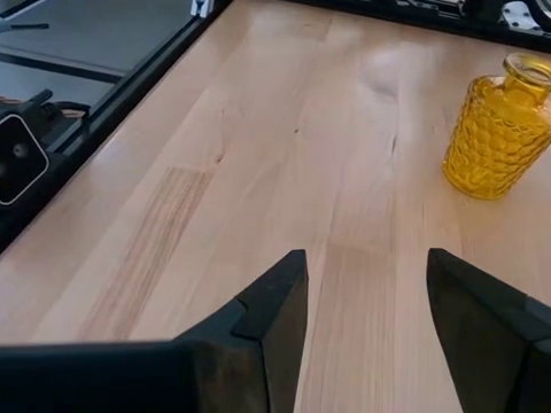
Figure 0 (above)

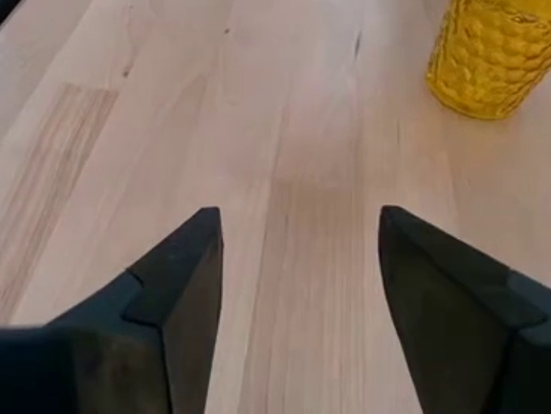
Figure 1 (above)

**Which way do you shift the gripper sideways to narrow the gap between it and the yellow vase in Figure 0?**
Right.

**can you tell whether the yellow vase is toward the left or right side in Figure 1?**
Right.

